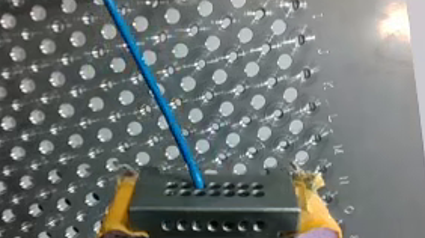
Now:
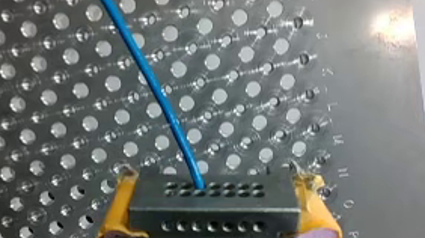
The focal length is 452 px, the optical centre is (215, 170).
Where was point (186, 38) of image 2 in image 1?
[195, 54]
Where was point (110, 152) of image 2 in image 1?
[124, 162]
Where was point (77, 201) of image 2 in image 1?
[92, 207]
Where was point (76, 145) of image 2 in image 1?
[91, 155]
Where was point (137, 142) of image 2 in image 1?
[149, 152]
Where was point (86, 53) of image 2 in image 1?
[102, 69]
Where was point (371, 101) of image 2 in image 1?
[370, 112]
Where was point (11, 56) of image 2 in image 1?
[30, 72]
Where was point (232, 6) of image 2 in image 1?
[239, 25]
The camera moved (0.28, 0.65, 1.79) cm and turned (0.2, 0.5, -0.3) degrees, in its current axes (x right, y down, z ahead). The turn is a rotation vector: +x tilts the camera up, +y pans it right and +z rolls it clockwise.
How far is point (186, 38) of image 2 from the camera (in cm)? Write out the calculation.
Match in image 1: (195, 54)
Lens distortion: small
Corrected for the turn = (195, 54) rotated by (-0.2, -0.5, 0.3) degrees = (192, 56)
Parallax in y = 56 − 38 = 18 px
Pixels from centre = 56 − 170 = -114 px
Depth = (focal length × move down − pixels from centre × move ahead) ÷ parallax = (452 × 0.65 − (-114) × 1.79) ÷ 18 = (293.8 − (-204.06)) ÷ 18 = 497.86 ÷ 18 = 27.7 cm
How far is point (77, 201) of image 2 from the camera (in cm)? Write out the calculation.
Match in image 1: (92, 207)
Lens distortion: small
Corrected for the turn = (92, 207) rotated by (-0.2, -0.5, 0.3) degrees = (88, 208)
Parallax in x = 88 − 77 = 11 px
Pixels from centre = 88 − 215 = -127 px
Depth = (focal length × move right − pixels from centre × move ahead) ÷ parallax = (452 × 0.28 − (-127) × 1.79) ÷ 11 = (126.56 − (-227.33)) ÷ 11 = 353.89 ÷ 11 = 32.2 cm
